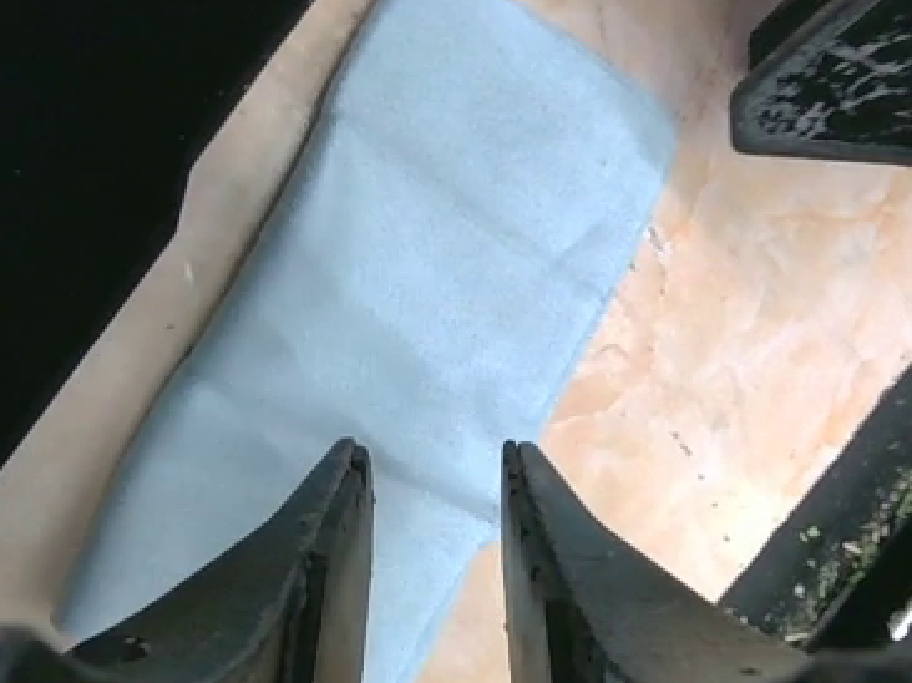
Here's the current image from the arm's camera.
How far away along the pointing direction is the light-blue cloth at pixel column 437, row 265 from the gripper fingertips?
1. 8 centimeters
2. 5 centimeters
2
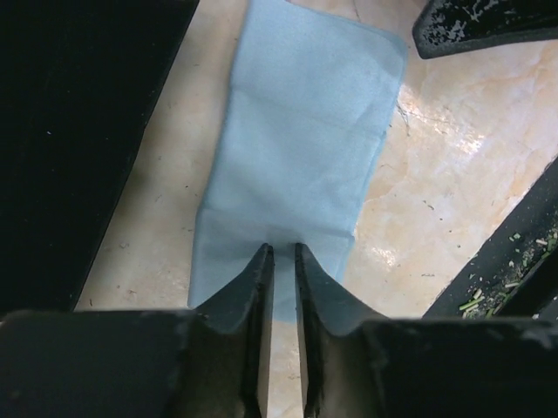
How far away along the pointing direction is the light-blue cloth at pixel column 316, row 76 from the gripper fingertips?
1. 7 centimeters
2. 3 centimeters
3. 5 centimeters
3
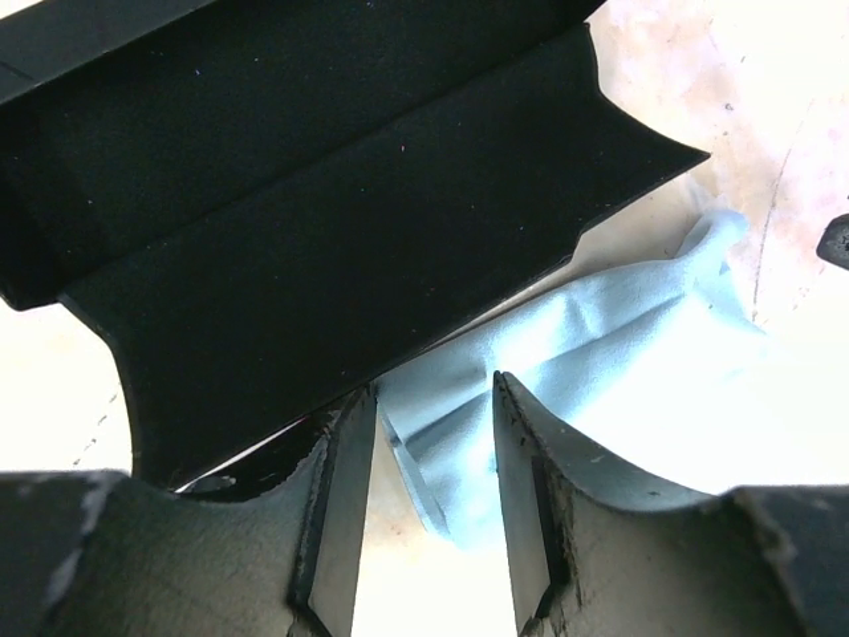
How far away along the pointing direction is the cloth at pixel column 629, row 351 from the gripper fingertips? Roughly is fine.
1 centimeter
